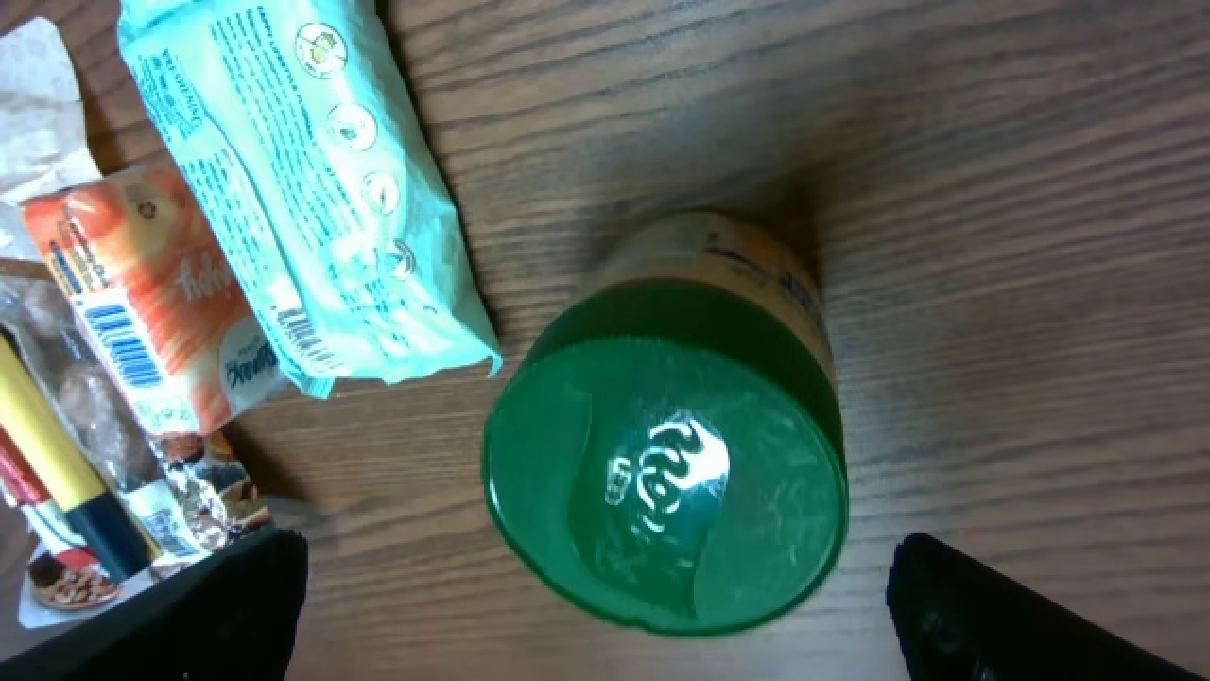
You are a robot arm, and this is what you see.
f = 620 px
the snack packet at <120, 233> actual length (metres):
0.074
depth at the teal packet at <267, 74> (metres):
0.155
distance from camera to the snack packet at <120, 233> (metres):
0.162
